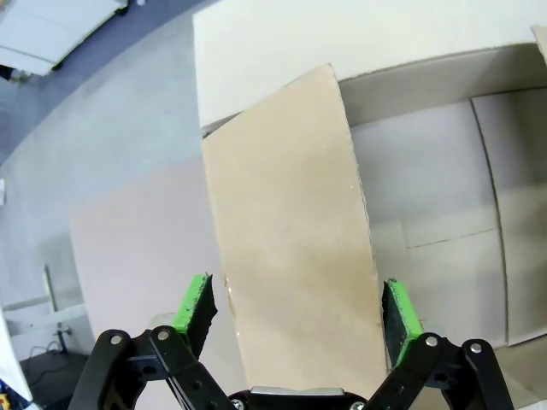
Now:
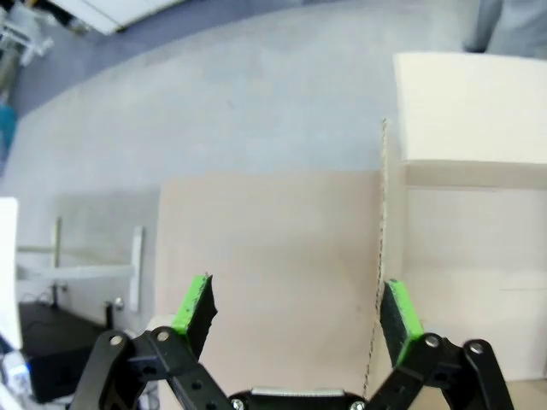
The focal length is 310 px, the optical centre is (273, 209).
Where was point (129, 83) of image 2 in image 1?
[75, 117]
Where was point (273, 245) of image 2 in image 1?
[159, 250]
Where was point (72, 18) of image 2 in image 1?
[12, 70]
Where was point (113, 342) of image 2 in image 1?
on the gripper
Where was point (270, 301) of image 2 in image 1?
[173, 308]
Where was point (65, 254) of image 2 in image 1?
[60, 298]
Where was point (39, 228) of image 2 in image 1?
[32, 279]
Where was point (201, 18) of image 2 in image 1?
[125, 35]
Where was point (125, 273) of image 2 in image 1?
hidden
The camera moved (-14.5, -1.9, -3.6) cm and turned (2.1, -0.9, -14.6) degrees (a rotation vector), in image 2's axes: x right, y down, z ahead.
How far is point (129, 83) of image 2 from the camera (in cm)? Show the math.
Match in image 1: (75, 117)
Lens distortion: too large to triangulate
Depth ≈ 179.5 cm
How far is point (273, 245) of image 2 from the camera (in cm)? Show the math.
Match in image 1: (159, 250)
Lens distortion: too large to triangulate
Depth ≈ 40.3 cm
